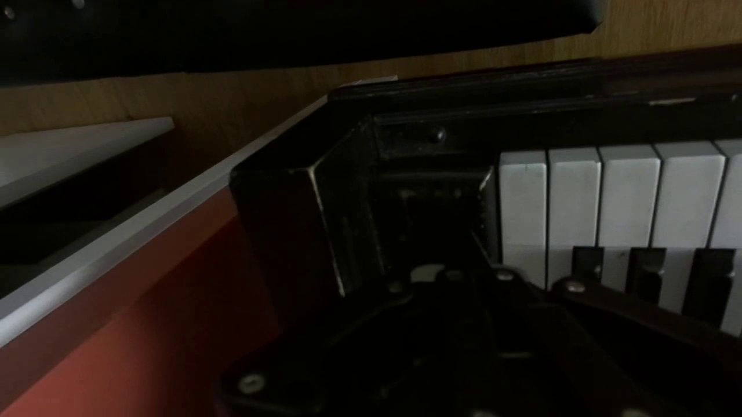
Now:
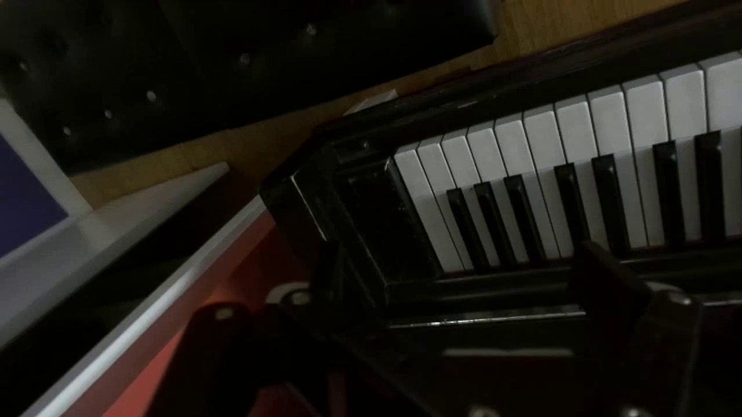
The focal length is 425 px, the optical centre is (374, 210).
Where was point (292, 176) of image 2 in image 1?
[311, 168]
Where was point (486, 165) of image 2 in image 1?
[675, 221]
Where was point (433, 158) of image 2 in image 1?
[576, 187]
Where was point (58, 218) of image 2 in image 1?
out of view
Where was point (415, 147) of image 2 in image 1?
[543, 159]
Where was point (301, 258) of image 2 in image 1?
[284, 317]
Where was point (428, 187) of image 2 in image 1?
[542, 234]
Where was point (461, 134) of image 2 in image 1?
[648, 155]
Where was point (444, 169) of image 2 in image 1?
[589, 210]
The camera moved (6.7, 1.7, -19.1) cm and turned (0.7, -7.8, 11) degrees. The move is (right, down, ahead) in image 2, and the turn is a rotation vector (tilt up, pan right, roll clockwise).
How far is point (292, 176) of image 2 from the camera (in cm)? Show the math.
In image 1: (311, 168)
Lens distortion: small
With the camera's turn undone = (311, 168) rotated by (-0.7, 7.8, -11) degrees = (363, 181)
Disparity in x = 363 - 292 = 71 px
Pixels from centre = 363 - 374 = -11 px
Depth = (focal length * move right - pixels from centre * move ahead) / disparity = (425 * 6.7 - (-11) * (-19.1)) / 71 = (2847.5 - 210.1) / 71 = 2637.4 / 71 = 37.1 cm
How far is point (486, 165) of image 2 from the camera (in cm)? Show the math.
In image 1: (675, 221)
Lens distortion: small
With the camera's turn undone = (675, 221) rotated by (-0.7, 7.8, -11) degrees = (768, 157)
Disparity in x = 768 - 486 = 282 px
Pixels from centre = 768 - 374 = 394 px
Depth = (focal length * move right - pixels from centre * move ahead) / disparity = (425 * 6.7 - 394 * (-19.1)) / 282 = (2847.5 - (-7525.4)) / 282 = 10372.9 / 282 = 36.8 cm
